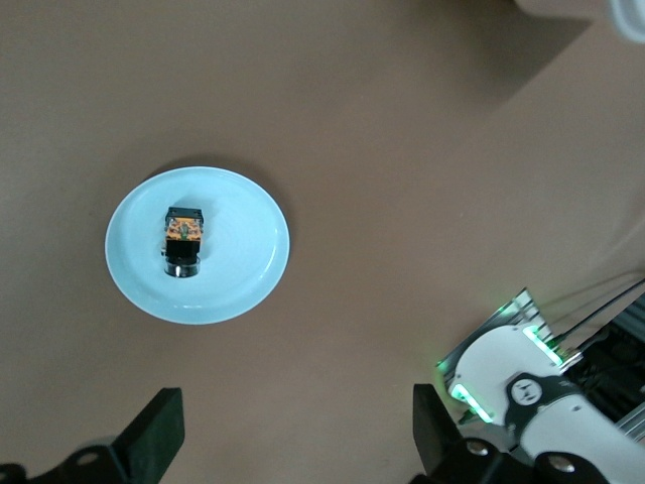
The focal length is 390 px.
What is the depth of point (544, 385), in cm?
55.7
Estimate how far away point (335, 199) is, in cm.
45.2
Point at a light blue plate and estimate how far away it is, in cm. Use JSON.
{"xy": [245, 246], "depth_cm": 43.9}
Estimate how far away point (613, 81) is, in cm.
50.2
